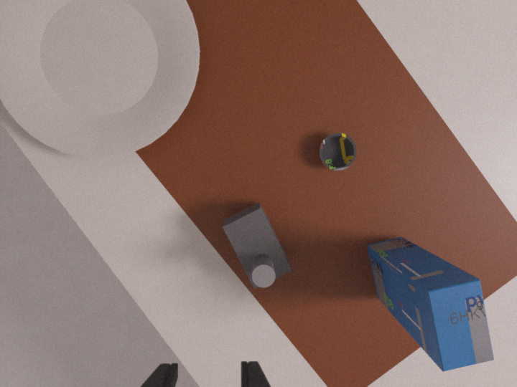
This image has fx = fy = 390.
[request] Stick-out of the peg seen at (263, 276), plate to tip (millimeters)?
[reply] approx. 40 mm
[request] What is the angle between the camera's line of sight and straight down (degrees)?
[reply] approx. 6°
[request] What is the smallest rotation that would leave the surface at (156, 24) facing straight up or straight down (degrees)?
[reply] approx. 20°
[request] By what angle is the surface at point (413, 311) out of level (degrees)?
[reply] approx. 90°
